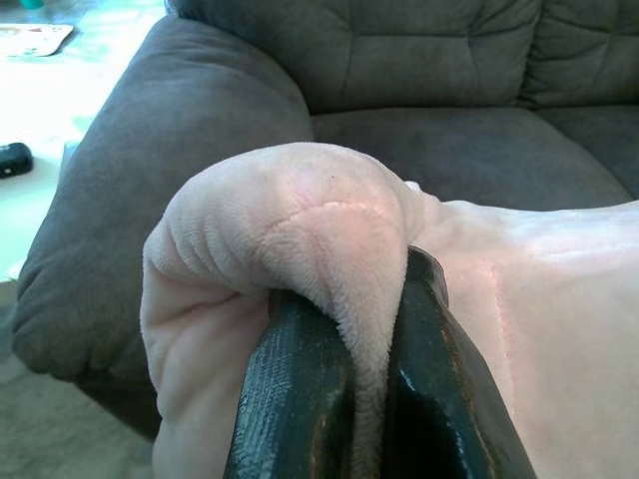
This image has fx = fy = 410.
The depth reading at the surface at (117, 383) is 12 inches.
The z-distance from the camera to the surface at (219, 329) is 4 inches.
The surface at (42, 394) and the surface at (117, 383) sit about 27 inches from each other.
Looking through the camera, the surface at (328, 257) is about 2 inches away.
